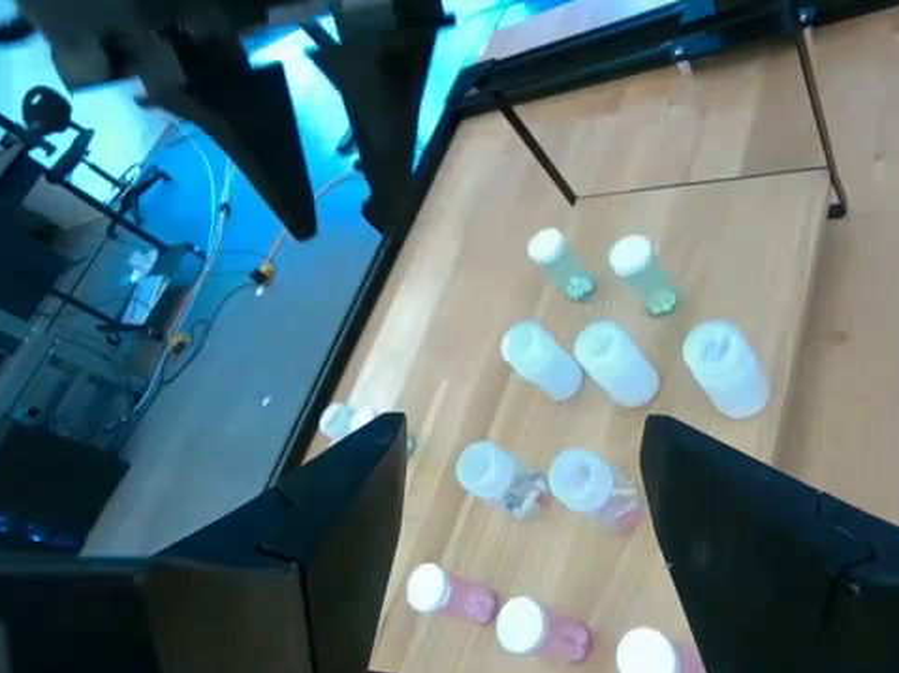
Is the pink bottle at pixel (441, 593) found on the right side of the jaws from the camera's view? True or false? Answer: false
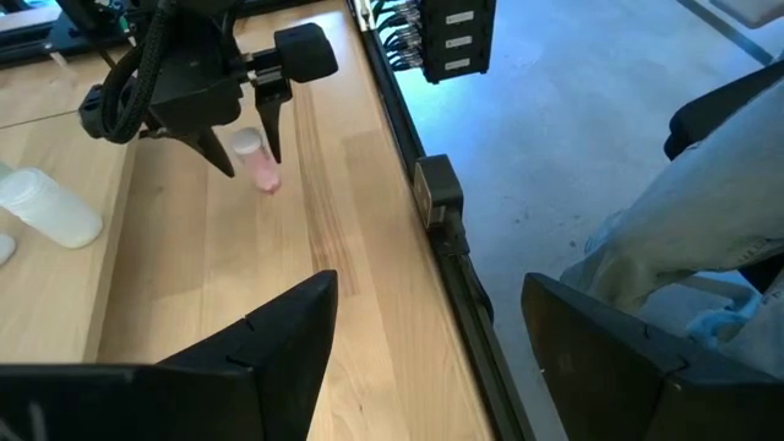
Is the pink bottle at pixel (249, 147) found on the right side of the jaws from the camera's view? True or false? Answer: false
